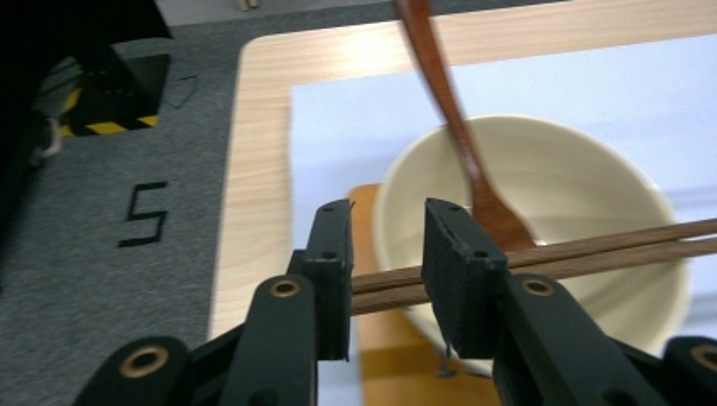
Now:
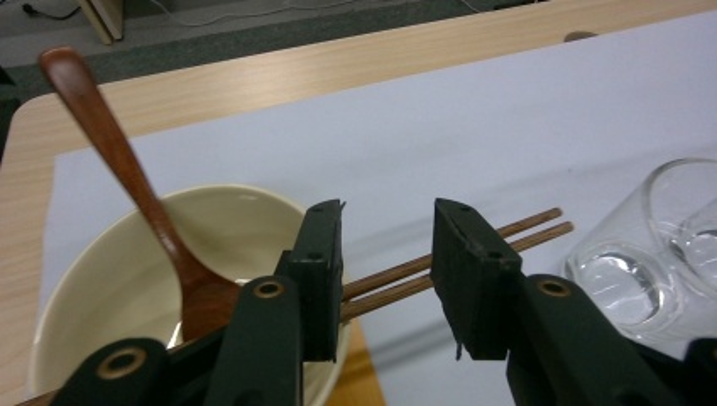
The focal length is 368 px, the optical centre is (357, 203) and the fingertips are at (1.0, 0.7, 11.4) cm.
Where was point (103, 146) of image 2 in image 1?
[425, 65]
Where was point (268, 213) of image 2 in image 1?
[554, 151]
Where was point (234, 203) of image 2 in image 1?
[524, 136]
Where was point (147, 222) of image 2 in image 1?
[452, 140]
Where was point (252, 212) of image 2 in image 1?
[538, 148]
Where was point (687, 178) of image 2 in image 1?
out of view
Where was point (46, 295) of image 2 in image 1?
[301, 203]
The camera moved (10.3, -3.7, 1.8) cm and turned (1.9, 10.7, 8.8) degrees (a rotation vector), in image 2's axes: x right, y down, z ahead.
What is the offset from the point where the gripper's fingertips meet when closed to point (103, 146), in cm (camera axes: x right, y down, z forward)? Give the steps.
Same point in image 1: (425, 65)
Lens distortion: small
With the camera's turn undone = (425, 65) rotated by (-1.9, -10.7, -8.8) degrees = (335, 77)
Shift in x = 335 - 103 = 232 px
Pixels from centre = 335 - 357 = -22 px
Depth = (focal length * move right - pixels from centre * move ahead) / shift = (368 * 10.3 - (-22) * 1.8) / 232 = (3790.4 - (-39.6)) / 232 = 3830 / 232 = 16.5 cm
Right of the camera = (x - centre x) * depth / focal length = (103 - 357) * 16.5 / 368 = -11.4 cm
Down from the camera = (y - centre y) * depth / focal length = (146 - 203) * 16.5 / 368 = -2.6 cm
From the fingertips = (right, down, depth) - fingertips = (-11.4, -2.6, 16.5) - (1.0, 0.7, 11.4) = (-12.4, -3.3, 5.1) cm
Between the fingers? no
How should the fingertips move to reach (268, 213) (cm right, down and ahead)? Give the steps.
Same point in image 1: (554, 151)
Lens distortion: small
With the camera's turn undone = (554, 151) rotated by (-1.9, -10.7, -8.8) degrees = (464, 145)
Shift in x = 464 - 268 = 196 px
Pixels from centre = 464 - 357 = 107 px
Depth = (focal length * move right - pixels from centre * move ahead) / shift = (368 * 10.3 - 107 * 1.8) / 196 = (3790.4 - 192.6) / 196 = 3597.8 / 196 = 18.4 cm
Right of the camera = (x - centre x) * depth / focal length = (268 - 357) * 18.4 / 368 = -4.5 cm
Down from the camera = (y - centre y) * depth / focal length = (213 - 203) * 18.4 / 368 = 0.5 cm
From the fingertips = (right, down, depth) - fingertips = (-4.5, 0.5, 18.4) - (1.0, 0.7, 11.4) = (-5.5, -0.2, 7.0) cm
Between the fingers? no
